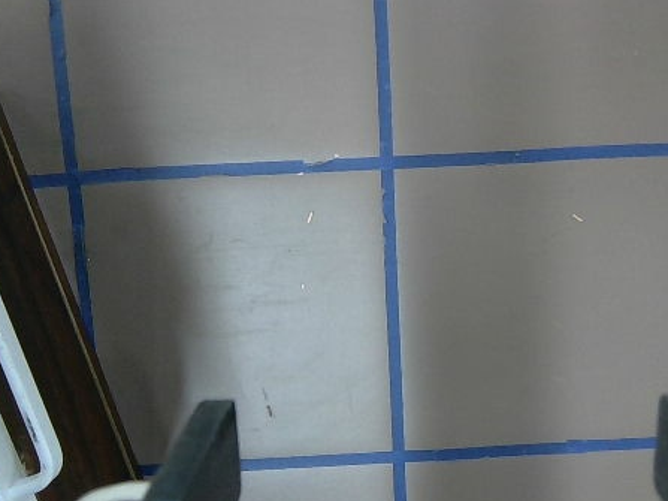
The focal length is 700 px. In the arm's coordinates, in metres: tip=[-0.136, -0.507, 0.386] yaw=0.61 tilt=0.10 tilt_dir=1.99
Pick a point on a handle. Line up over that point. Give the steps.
Handle: pixel (14, 486)
Going straight down, the gripper lands at: (413, 242)
Gap right in the image ≈ -0.225 m
Gap up in the image ≈ -0.114 m
Image right, in the arm's axes = (cos(yaw), sin(yaw)) = (cos(0.61), sin(0.61)) = (0.820, 0.573)
Image up, in the arm's axes = (-sin(yaw), cos(yaw)) = (-0.573, 0.820)
Move = gap right × image right + gap up × image up = -0.225 × (0.820, 0.573) + (-0.114) × (-0.573, 0.820) = (-0.119, -0.222) m
Goal = tip + move = (-0.136, -0.507) + (-0.119, -0.222) = (-0.255, -0.729) m
Length of the move = √((-0.119)² + (-0.222)²) = 0.252 m
Lined up before the move (within 0.02 m)? 0.252 ≥ 0.02, so no
